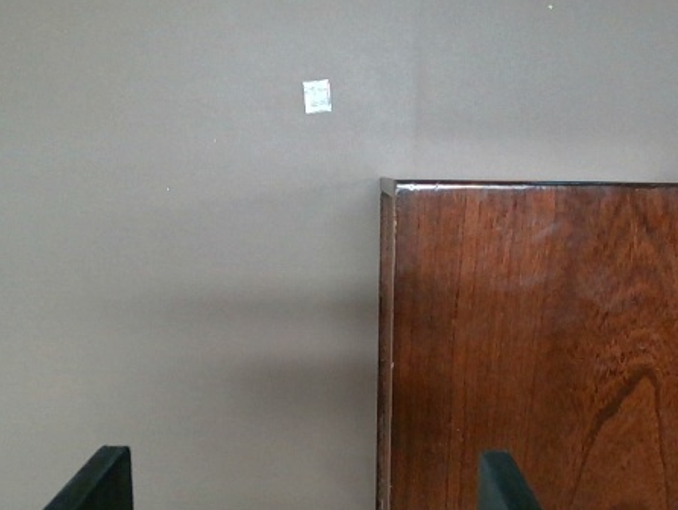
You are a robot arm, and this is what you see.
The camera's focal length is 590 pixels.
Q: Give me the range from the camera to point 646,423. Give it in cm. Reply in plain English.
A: It's about 36.6 centimetres away.
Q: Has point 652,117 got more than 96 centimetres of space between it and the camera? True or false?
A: false
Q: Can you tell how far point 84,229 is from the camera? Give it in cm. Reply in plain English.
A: Around 56.4 centimetres.
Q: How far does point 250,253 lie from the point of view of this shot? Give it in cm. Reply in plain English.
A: Approximately 56.6 centimetres.
